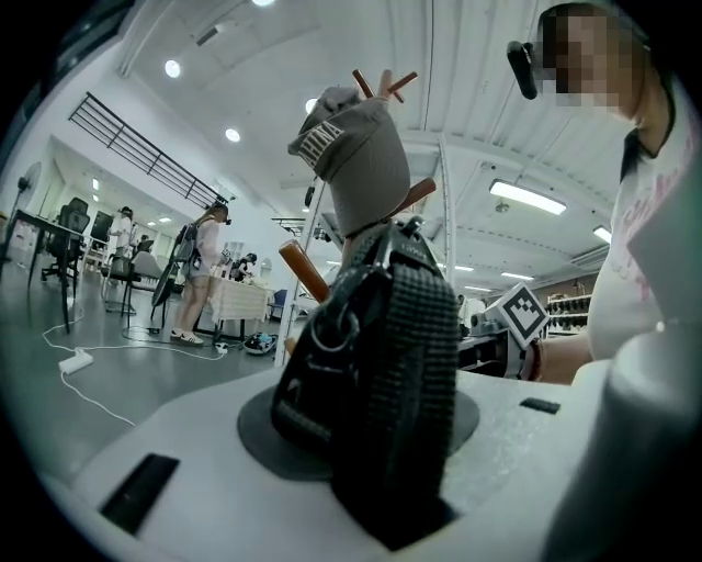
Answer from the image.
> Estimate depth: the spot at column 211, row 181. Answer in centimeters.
420.6
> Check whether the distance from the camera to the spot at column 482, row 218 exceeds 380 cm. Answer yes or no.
No.
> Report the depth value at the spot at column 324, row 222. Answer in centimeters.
80.2
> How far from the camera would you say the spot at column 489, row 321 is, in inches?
7.4
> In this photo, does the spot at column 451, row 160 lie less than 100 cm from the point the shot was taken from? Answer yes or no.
No.
